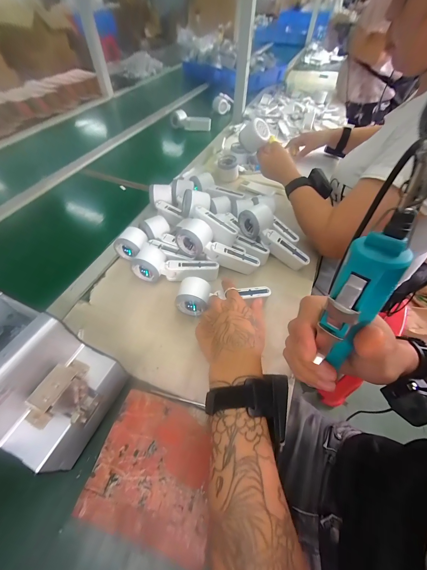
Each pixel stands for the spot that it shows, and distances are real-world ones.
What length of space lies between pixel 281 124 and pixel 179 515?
1.108 m

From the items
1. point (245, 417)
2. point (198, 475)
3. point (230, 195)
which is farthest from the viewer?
point (230, 195)

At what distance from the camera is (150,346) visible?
39.0 centimetres

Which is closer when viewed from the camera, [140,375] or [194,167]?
[140,375]

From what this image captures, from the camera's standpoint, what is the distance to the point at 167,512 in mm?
241

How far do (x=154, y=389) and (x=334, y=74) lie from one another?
1979mm

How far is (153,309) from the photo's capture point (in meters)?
0.432

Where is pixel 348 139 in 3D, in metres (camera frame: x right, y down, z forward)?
(0.415, -0.445, 0.713)

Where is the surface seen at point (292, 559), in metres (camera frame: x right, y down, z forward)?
(0.058, 0.203, 0.172)

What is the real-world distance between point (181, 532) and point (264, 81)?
177.5 cm

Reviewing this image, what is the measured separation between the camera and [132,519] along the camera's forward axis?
236 mm

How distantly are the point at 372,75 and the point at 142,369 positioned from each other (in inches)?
57.66

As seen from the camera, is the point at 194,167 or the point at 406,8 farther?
the point at 194,167

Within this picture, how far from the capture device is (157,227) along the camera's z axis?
49.8 centimetres

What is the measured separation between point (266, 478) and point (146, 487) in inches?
5.55

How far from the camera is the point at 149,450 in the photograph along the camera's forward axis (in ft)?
0.898

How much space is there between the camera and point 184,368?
36.8 centimetres

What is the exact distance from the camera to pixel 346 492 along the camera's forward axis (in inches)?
14.03

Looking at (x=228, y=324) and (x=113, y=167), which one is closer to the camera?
(x=228, y=324)

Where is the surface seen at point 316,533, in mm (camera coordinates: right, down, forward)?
(145, 349, 327)

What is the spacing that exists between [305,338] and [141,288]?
348 millimetres

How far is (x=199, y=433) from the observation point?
284 mm

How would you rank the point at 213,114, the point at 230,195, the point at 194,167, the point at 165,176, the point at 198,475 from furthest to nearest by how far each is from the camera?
the point at 165,176 → the point at 213,114 → the point at 194,167 → the point at 230,195 → the point at 198,475
